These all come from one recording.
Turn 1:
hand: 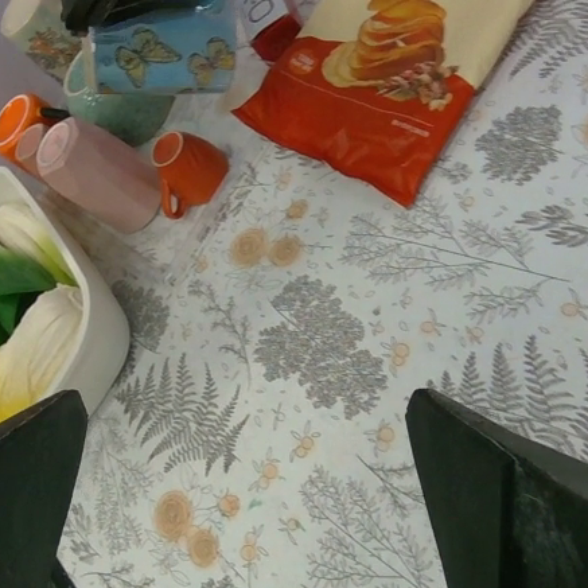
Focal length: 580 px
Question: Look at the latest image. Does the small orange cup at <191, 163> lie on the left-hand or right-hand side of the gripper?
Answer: Looks like left.

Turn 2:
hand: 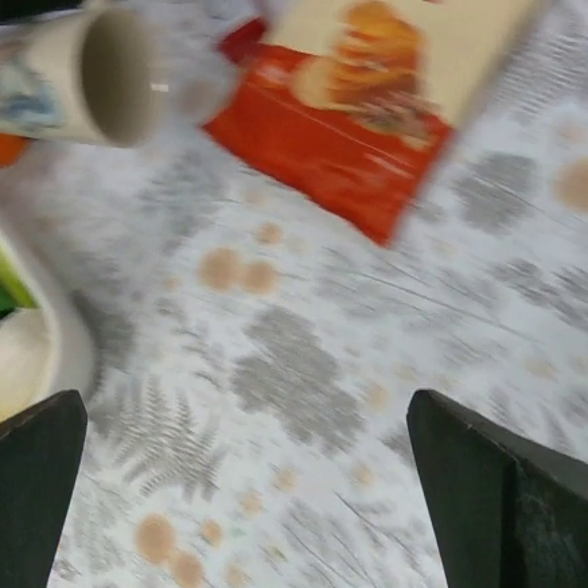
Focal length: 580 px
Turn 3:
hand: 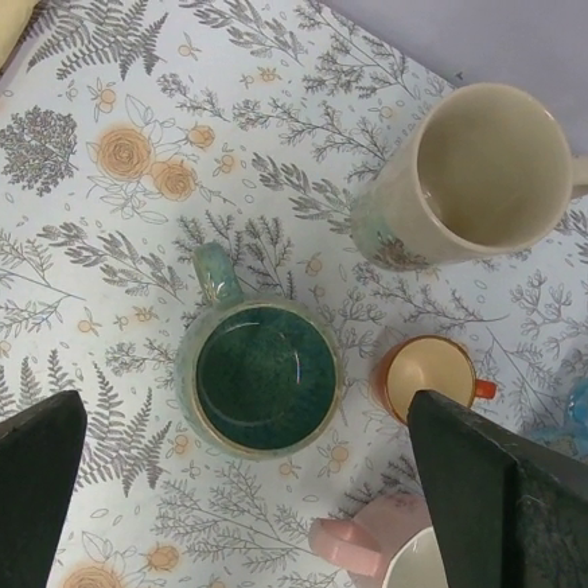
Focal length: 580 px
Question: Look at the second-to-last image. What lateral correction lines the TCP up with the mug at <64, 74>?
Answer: Something like 12.2 cm to the left.

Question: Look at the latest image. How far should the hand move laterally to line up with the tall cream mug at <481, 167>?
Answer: 14.9 cm to the right.

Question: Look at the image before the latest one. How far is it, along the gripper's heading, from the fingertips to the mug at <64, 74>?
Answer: Roughly 29.7 cm.

